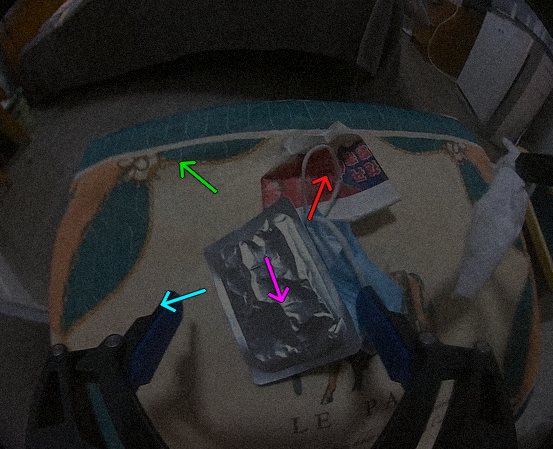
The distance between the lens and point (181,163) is 17.0cm.
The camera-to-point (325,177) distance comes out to 15.0cm.
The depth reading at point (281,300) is 11.1cm.
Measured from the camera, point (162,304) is 9.3cm away.
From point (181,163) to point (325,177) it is 11.3cm.
